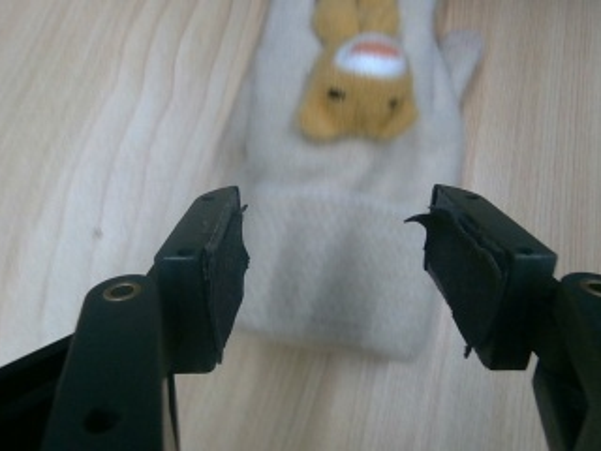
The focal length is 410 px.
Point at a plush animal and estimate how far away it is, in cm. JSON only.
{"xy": [359, 102], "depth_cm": 13.8}
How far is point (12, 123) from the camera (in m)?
0.181
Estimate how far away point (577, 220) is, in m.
0.188
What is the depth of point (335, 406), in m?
0.157
